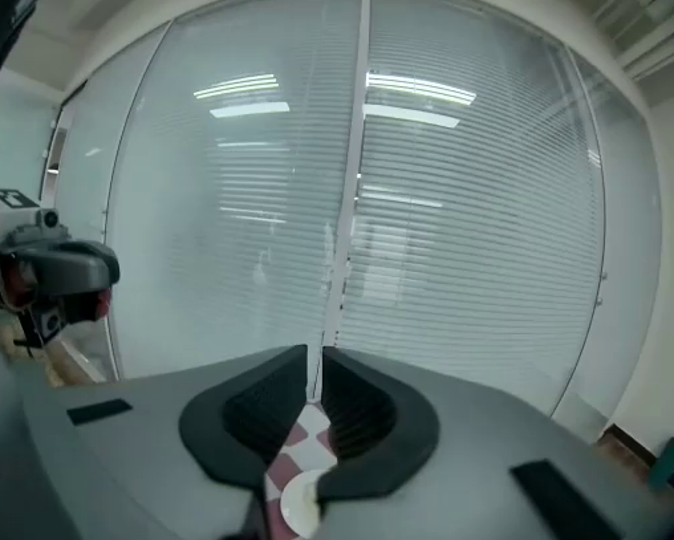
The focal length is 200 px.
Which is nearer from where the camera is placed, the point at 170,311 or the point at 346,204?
the point at 346,204

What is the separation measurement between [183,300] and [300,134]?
67.8cm

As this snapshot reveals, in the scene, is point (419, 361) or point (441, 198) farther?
point (419, 361)

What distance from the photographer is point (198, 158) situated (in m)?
0.525

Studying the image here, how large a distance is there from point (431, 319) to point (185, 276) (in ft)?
2.633

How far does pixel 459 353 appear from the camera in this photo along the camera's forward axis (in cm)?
56.1

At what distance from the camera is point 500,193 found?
1.608 feet

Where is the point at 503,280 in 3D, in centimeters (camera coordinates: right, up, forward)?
(50.8, -4.1, 52.5)

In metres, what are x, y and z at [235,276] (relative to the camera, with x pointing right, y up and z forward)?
(-0.310, -0.024, 0.569)

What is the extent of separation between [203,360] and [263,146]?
2.499 ft

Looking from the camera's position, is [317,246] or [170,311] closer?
[317,246]

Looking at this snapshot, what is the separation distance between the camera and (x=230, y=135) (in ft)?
1.670

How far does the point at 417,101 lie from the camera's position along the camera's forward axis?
0.465m

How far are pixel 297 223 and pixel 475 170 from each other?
1.785 feet

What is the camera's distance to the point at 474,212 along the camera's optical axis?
50.5 cm

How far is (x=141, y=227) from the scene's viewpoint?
57.4cm

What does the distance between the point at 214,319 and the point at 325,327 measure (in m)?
0.375

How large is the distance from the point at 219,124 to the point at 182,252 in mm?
464

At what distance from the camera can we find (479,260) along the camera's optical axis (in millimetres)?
522

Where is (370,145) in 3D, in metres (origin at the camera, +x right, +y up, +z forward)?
(0.099, 0.343, 0.493)

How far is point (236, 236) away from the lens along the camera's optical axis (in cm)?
55.3
